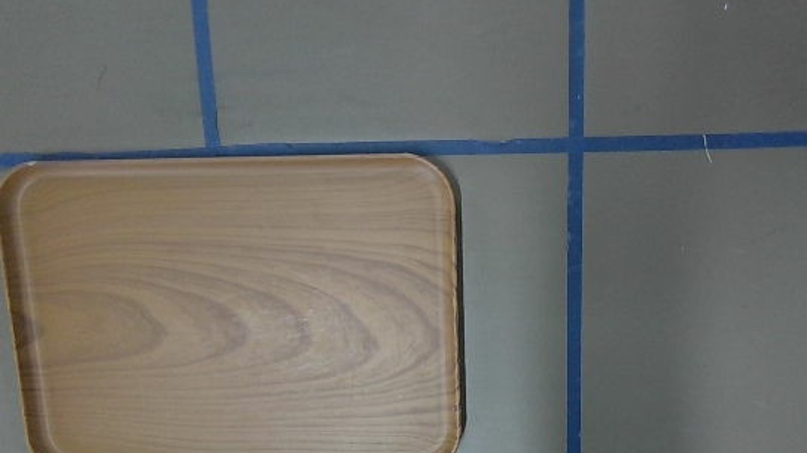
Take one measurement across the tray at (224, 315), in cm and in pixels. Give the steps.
Real span ~ 31.1 cm
Edge pixels: (14, 321), (457, 313)
Span in the image = sqrt((457 - 14)**2 + (321 - 313)**2) = 443 px
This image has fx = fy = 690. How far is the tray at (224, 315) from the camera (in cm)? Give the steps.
Depth = focal length * real span / span in the image = 690 * 31.1 / 443 = 48.4 cm
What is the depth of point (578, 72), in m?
0.45
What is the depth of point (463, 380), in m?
0.49
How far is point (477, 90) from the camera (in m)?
0.45
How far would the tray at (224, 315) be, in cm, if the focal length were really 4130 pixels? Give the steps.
Depth = focal length * real span / span in the image = 4130 * 31.1 / 443 = 289.9 cm
